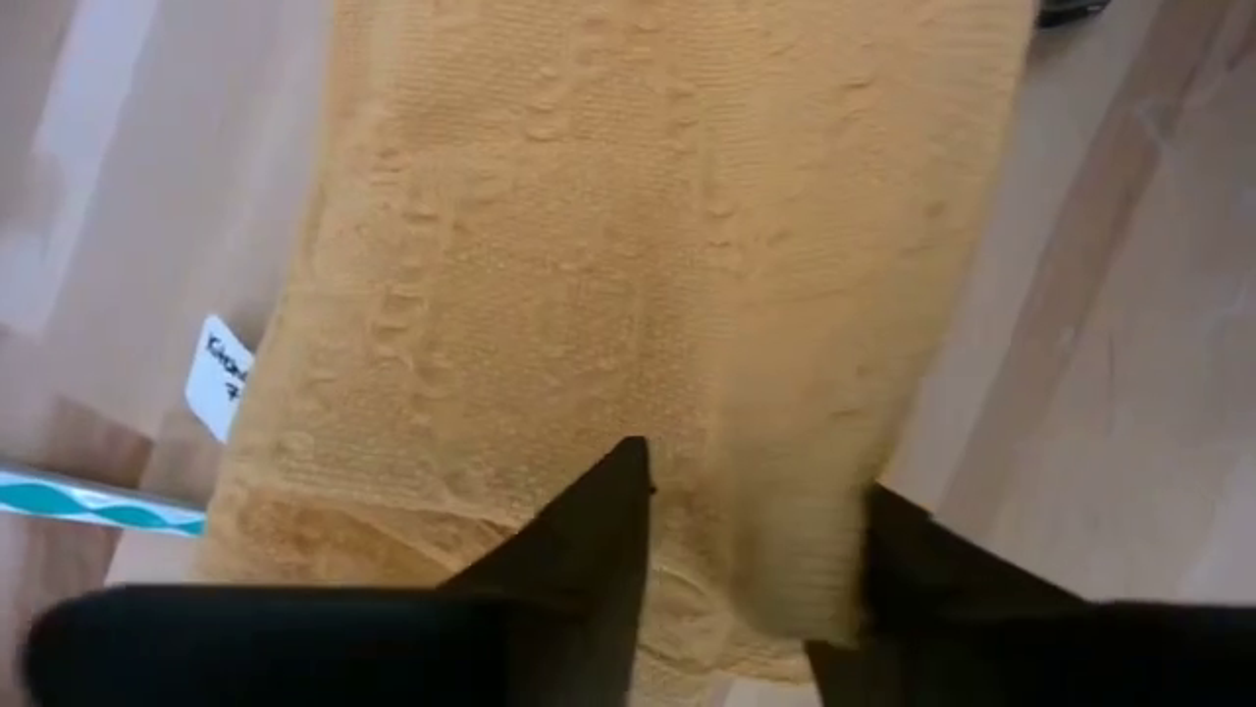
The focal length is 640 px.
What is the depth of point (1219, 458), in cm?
15.2
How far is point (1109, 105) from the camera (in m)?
0.156
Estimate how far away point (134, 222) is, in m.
0.183
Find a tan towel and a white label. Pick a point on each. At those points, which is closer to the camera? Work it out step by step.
Tan towel: pixel (552, 242), depth: about 12.5 cm
White label: pixel (224, 360), depth: about 17.8 cm
Compare the depths: 12.5 < 17.8
Answer: tan towel
